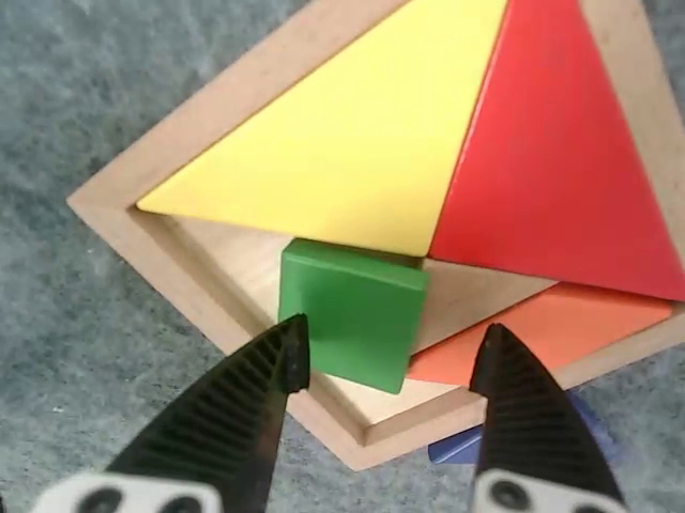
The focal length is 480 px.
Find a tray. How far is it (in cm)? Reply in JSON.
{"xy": [160, 253], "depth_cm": 12.5}
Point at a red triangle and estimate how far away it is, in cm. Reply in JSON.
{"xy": [557, 159], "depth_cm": 10.9}
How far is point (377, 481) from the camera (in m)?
0.183
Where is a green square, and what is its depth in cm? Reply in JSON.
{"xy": [351, 314], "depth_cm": 12.7}
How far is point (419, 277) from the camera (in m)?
0.122
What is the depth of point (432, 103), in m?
0.105
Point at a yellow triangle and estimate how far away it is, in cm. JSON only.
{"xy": [343, 159], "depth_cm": 11.2}
